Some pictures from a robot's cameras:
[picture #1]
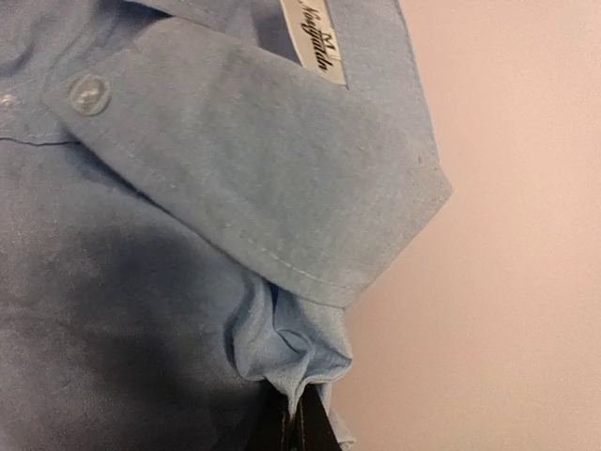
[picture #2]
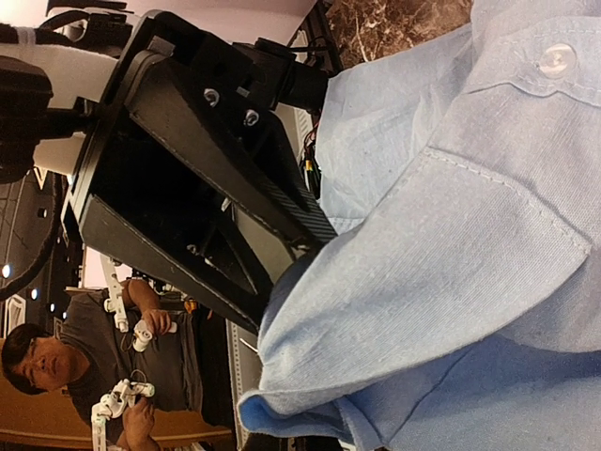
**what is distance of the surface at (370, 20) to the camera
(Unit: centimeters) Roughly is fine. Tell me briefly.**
I'd say 35 cm.

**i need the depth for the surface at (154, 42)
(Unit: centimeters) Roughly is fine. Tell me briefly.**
Estimated at 10 cm.

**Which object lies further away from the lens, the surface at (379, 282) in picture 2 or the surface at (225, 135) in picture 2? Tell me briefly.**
The more distant is the surface at (225, 135) in picture 2.

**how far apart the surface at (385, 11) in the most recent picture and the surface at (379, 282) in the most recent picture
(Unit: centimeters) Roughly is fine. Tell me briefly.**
~39 cm

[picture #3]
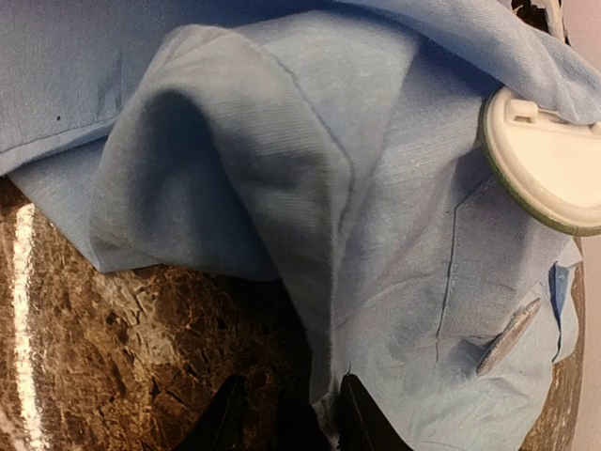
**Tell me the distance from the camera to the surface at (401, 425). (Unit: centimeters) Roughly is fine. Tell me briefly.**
About 13 cm.

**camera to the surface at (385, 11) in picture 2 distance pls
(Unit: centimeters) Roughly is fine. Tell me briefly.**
I'd estimate 33 cm.

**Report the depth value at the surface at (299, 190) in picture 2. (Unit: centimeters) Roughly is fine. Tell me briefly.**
10 cm, roughly.

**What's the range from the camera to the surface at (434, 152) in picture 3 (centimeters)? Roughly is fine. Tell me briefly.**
6 cm, roughly.

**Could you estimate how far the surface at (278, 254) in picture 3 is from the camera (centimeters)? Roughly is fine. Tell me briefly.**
That's 6 cm.

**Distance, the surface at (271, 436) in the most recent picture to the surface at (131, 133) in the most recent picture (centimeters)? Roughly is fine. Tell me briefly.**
About 12 cm apart.

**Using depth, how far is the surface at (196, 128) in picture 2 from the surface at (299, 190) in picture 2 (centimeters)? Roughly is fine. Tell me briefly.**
Straight line: 4 cm.

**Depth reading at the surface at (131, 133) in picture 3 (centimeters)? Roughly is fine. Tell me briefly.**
It's about 5 cm away.

